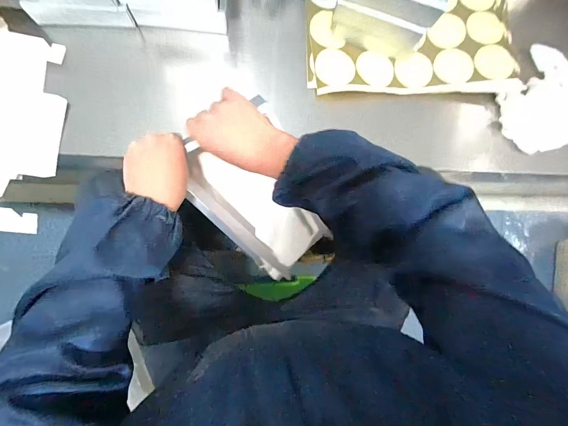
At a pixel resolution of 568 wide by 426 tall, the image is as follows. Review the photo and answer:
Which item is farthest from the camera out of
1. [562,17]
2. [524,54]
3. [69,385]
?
[562,17]

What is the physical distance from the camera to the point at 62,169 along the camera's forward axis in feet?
1.632

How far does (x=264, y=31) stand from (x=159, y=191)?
468 mm

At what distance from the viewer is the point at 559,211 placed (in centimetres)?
95.3

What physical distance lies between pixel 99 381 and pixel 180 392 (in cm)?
7.8

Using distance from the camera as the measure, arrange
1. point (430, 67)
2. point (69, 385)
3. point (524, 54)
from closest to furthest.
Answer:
point (69, 385) → point (430, 67) → point (524, 54)

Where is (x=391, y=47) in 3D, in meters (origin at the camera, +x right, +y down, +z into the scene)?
(0.218, -0.334, 0.582)

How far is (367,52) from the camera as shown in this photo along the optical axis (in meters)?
0.578

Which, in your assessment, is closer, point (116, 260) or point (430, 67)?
point (116, 260)

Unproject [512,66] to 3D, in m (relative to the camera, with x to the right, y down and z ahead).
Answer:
(0.471, -0.302, 0.586)

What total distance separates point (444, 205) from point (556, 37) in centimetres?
113.2

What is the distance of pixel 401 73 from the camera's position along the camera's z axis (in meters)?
0.577

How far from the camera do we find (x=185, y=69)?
24.28 inches

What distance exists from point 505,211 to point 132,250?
3.907 ft

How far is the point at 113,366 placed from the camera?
10.54 inches

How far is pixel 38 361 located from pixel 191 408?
0.462ft

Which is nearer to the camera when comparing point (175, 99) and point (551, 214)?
point (175, 99)

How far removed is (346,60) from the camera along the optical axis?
560mm

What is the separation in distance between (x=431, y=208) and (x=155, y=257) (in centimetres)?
27.3

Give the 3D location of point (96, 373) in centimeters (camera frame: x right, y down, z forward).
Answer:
(-16.8, 14.5, 25.7)

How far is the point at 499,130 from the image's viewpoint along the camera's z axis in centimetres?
60.2

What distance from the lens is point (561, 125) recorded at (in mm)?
601
